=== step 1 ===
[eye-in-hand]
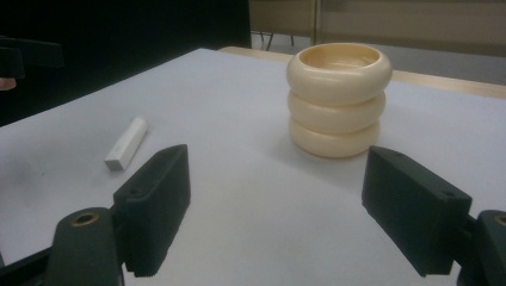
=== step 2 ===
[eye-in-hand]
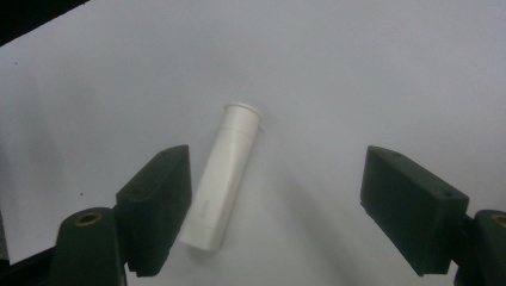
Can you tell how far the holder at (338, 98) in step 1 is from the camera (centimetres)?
23.9
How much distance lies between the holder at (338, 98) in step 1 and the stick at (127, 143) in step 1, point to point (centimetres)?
25.1
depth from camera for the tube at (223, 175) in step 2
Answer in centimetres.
15.2
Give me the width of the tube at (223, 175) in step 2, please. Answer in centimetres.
2.3
